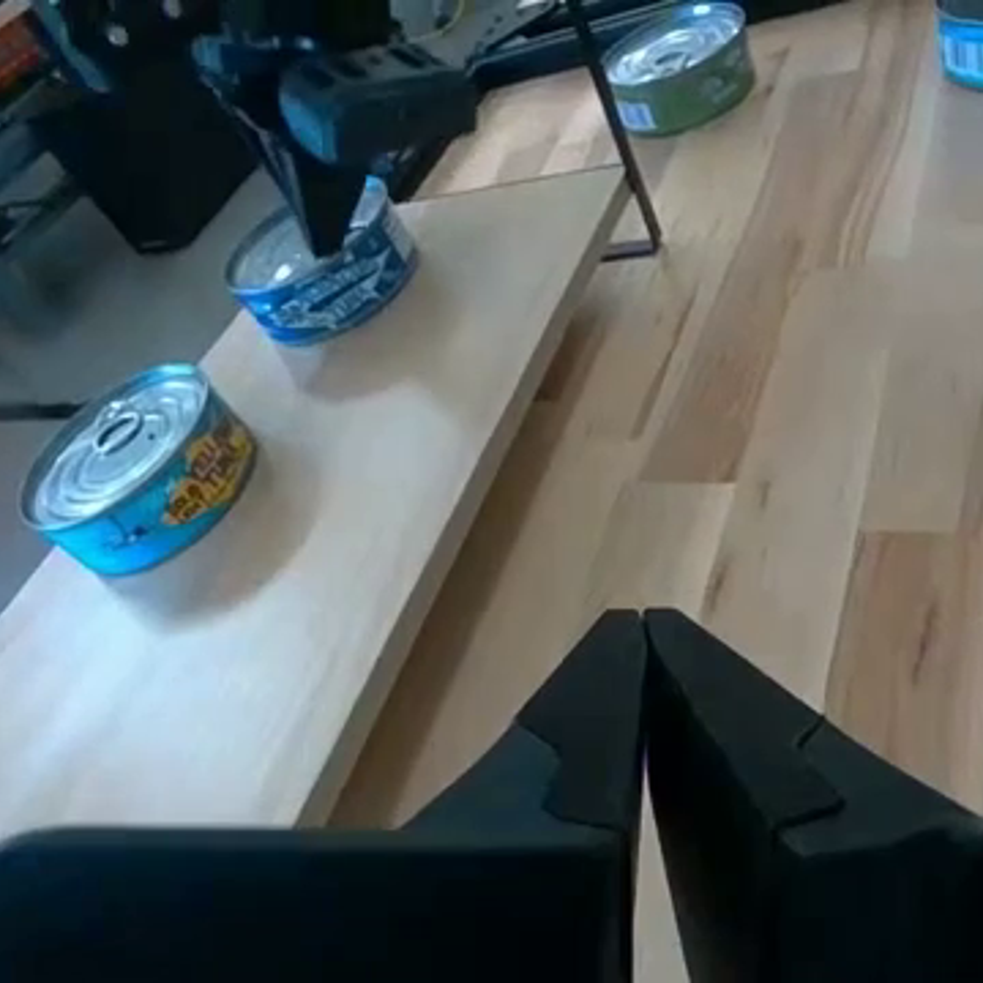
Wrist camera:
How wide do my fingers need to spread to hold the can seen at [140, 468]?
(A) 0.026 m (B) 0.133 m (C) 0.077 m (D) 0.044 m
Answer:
C
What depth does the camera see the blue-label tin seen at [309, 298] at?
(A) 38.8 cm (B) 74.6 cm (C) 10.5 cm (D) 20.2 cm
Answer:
A
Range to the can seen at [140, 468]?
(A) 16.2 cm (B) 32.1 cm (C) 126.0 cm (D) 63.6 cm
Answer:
B
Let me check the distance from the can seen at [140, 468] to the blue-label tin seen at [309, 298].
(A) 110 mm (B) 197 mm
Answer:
A
